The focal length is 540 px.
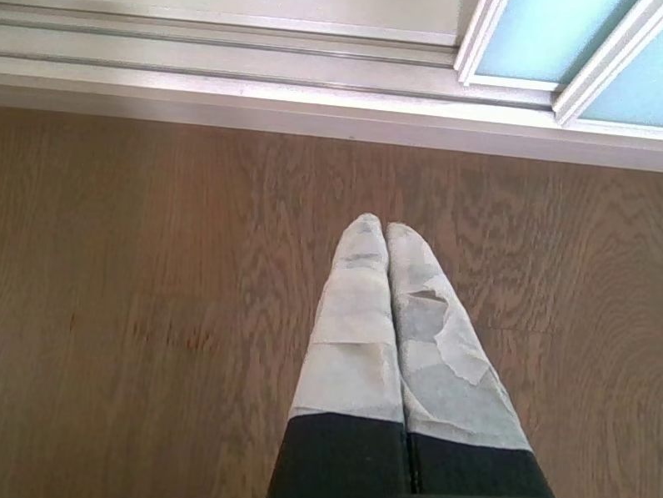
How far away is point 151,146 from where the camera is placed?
65.6 cm

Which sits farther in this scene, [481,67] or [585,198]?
[585,198]

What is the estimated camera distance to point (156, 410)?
1.929ft

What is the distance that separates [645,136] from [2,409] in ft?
2.52

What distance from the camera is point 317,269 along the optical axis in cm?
61.1

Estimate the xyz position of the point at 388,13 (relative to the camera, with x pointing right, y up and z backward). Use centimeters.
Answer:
(6.5, 26.6, -61.8)

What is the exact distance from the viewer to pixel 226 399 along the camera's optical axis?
592 millimetres

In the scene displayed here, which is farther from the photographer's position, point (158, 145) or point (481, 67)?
point (158, 145)

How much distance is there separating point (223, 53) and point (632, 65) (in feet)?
1.36

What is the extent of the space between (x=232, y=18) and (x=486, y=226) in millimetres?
378

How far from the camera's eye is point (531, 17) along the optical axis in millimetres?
488

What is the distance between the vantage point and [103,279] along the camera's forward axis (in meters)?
0.62

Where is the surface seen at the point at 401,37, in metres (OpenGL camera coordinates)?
(0.080, 0.240, -0.619)

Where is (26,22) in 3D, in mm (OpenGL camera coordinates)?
(-347, 257, -618)

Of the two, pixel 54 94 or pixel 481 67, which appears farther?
pixel 54 94

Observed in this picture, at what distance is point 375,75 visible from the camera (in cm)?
60.9

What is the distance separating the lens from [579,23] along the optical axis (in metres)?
0.49

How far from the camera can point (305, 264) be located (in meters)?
0.63

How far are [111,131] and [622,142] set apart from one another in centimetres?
59.8

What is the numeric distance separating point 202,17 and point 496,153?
0.38 meters

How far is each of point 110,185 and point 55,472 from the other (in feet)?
1.07
